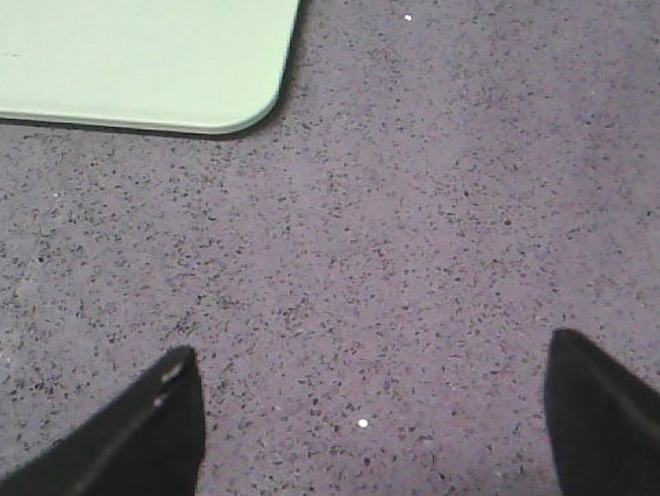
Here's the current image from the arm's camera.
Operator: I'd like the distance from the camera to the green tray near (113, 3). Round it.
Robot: 44 cm
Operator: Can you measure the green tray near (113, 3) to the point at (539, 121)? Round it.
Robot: 28 cm
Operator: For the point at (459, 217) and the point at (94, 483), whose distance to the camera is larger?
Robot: the point at (459, 217)
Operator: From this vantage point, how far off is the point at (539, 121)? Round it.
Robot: 38 cm
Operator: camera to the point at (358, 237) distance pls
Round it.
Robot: 34 cm
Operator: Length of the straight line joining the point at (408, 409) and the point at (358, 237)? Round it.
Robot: 9 cm
